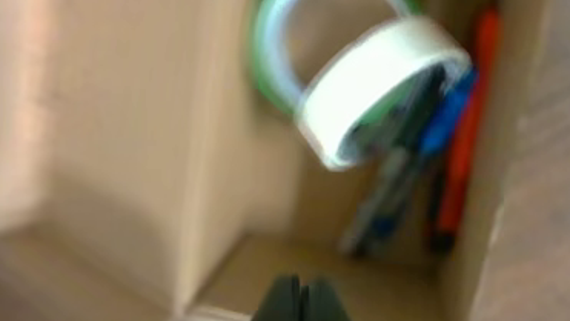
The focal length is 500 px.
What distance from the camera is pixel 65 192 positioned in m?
0.31

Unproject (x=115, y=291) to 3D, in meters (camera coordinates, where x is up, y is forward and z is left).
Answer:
(-0.072, 0.287, 0.093)

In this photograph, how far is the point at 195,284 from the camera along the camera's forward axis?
0.28 meters

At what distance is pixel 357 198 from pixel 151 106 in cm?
14.9

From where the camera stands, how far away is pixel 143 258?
0.27 m

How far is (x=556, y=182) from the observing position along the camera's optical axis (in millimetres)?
303

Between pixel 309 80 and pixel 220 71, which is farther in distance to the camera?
pixel 309 80

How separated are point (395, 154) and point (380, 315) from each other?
0.307 feet

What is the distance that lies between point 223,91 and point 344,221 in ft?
0.42

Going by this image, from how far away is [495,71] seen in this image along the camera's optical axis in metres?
0.27

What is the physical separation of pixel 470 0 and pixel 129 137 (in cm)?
21.1

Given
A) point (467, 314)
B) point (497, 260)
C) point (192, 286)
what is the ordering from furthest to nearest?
1. point (497, 260)
2. point (192, 286)
3. point (467, 314)

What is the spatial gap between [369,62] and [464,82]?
0.07 m

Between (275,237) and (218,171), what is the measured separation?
0.09 metres

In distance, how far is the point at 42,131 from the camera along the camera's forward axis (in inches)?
12.29

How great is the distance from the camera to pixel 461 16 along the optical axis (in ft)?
0.95

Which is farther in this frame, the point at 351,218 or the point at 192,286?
the point at 351,218

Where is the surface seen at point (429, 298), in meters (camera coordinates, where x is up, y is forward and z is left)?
(-0.083, 0.302, -0.087)

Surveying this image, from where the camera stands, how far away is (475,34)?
287mm

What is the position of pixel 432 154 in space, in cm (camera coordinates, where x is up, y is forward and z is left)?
(0.4, 30.2, -9.1)

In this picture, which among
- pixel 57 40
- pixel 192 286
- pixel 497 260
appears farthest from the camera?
pixel 497 260

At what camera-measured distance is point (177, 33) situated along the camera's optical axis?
0.24m

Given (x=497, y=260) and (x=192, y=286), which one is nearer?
(x=192, y=286)
